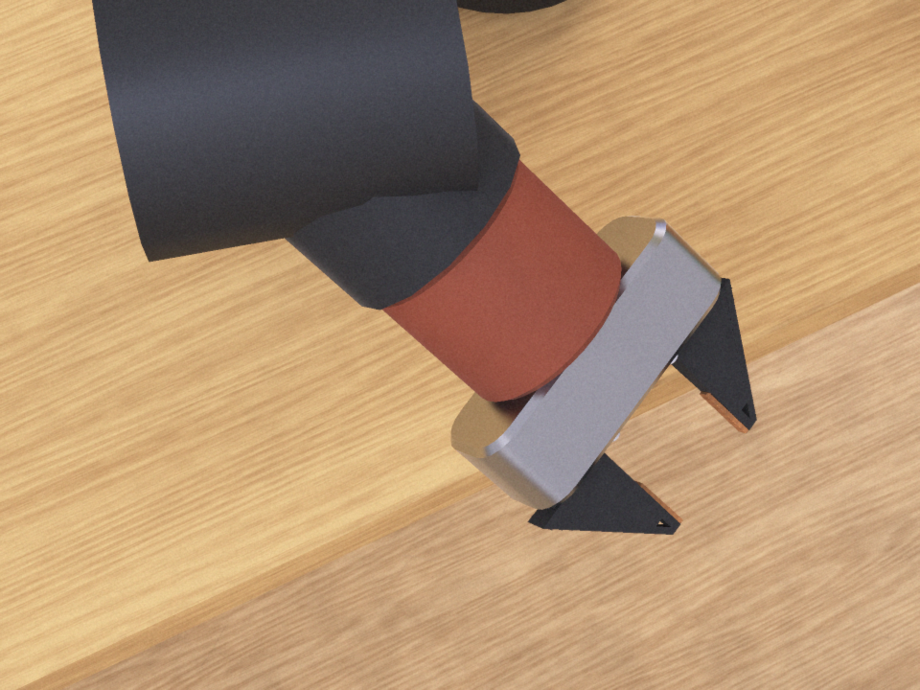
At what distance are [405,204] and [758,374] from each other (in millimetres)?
1249

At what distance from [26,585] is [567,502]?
25.1 centimetres

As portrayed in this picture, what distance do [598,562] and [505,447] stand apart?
1.11 m

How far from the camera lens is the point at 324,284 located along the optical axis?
32.21 inches

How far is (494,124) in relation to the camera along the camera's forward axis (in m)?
0.61

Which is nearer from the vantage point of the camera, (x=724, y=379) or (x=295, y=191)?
(x=295, y=191)

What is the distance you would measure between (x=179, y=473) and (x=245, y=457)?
1.13 inches

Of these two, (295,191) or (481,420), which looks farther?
(481,420)

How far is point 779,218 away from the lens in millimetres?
835

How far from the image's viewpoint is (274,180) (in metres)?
0.56

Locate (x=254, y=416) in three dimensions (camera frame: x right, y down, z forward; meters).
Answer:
(-0.088, 0.031, 0.792)

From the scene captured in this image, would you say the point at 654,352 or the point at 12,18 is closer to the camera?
the point at 654,352

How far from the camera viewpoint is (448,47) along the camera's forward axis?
54.7 centimetres

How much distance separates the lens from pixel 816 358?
178.9 cm

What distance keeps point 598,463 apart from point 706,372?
53 millimetres

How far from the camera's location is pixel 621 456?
1744 millimetres

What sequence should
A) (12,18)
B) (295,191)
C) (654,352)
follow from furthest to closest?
(12,18) → (654,352) → (295,191)

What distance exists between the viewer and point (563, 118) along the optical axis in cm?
85.5

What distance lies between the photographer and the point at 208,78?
0.54m

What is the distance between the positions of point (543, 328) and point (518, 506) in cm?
113.4

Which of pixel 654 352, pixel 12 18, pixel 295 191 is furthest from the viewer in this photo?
pixel 12 18

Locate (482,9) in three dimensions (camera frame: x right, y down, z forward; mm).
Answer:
(11, -159, 872)

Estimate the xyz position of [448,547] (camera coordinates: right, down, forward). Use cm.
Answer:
(-1.1, 18.8, 170.5)
